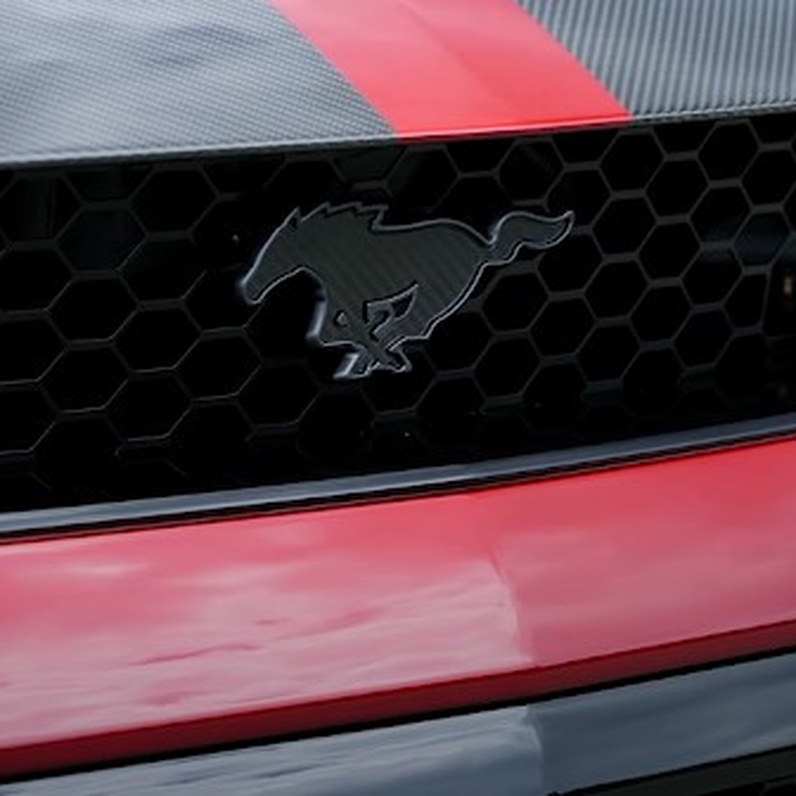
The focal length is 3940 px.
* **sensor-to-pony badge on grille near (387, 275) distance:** 7.0 feet
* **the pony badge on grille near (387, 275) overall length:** 0.6 feet
